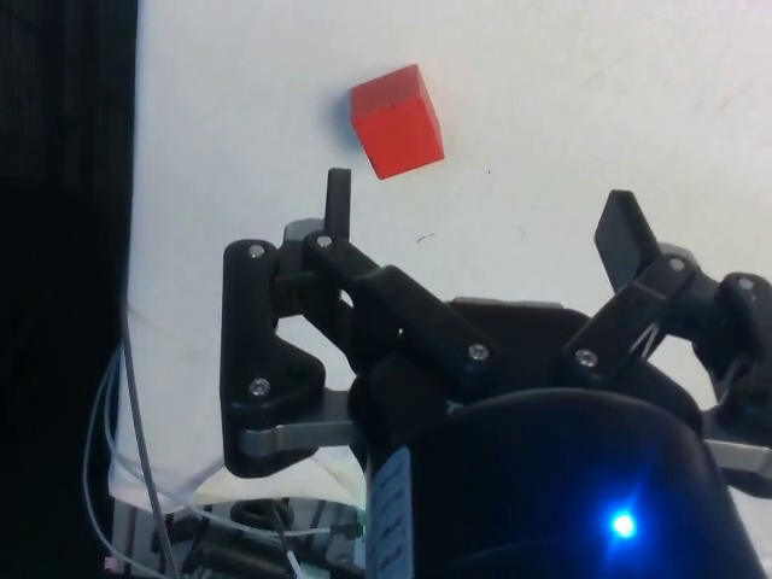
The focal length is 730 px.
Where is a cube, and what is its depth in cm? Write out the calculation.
Pixel: (397, 122)
Endpoints: (378, 77), (413, 169)
Apparent span = √((413 - 378)² + (169 - 77)²) = 98 px
Actual span ≈ 7.0 cm
Distance from the camera = focal length × actual span / apparent span = 730 × 7.0 / 98 = 52.1 cm
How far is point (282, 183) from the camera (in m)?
0.561
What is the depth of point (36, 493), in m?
0.980
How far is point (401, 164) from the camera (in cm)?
49.4
